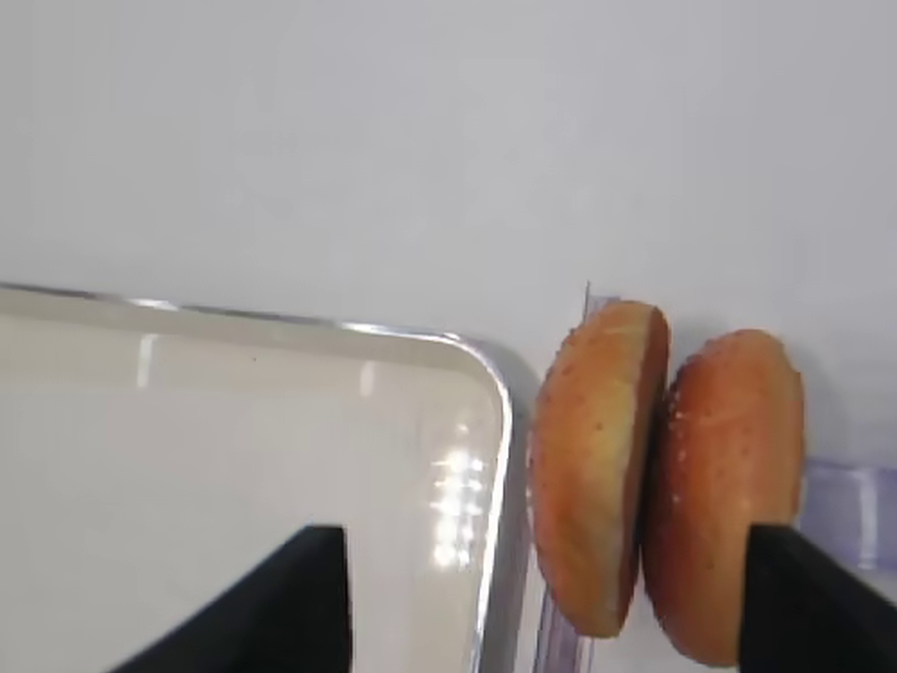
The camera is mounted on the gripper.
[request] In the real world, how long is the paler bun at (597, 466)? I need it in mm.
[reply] 83 millimetres end to end.
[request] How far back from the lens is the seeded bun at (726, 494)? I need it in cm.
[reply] Close to 20.8 centimetres.
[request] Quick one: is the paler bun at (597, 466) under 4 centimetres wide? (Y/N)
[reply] Y
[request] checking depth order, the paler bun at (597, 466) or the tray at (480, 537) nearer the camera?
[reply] The paler bun is the nearer one.
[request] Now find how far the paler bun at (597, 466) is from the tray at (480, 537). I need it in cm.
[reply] ~12.2 centimetres
